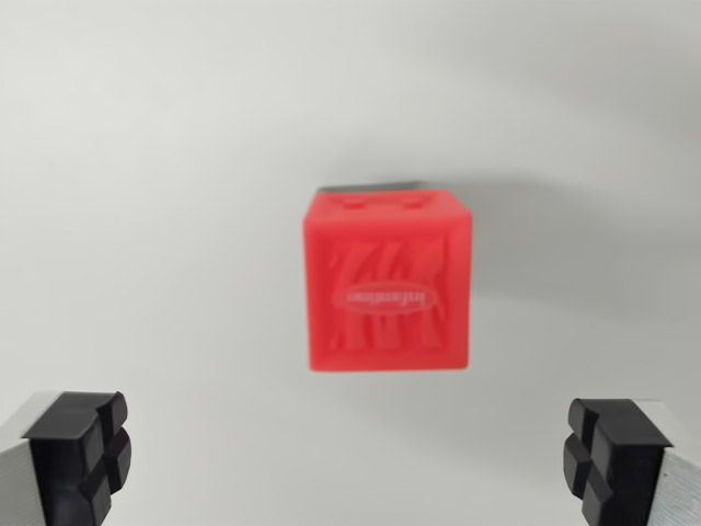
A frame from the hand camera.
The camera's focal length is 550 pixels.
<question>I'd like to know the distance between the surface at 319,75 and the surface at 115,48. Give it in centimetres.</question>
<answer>About 9.6 centimetres</answer>
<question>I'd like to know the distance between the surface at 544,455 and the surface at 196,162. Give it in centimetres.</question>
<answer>About 24.9 centimetres</answer>
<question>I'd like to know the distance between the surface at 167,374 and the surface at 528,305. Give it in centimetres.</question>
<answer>About 20.1 centimetres</answer>
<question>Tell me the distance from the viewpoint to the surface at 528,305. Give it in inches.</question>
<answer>About 11.6 inches</answer>
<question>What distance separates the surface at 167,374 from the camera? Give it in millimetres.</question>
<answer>About 309 millimetres</answer>
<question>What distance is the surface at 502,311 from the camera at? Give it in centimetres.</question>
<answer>About 29.6 centimetres</answer>
